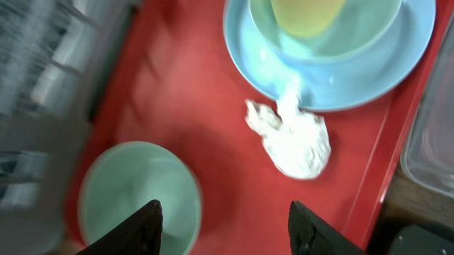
### Is the red serving tray at pixel (174, 106) located left of the jaws in this frame? True or false?
True.

### For the gripper to line itself up with the mint-green bowl at pixel (137, 173), does it need to move left or right?
Left.

### Which direction on screen, down or up, brings the red serving tray at pixel (174, 106) to the mint-green bowl at pixel (137, 173)?
Down.

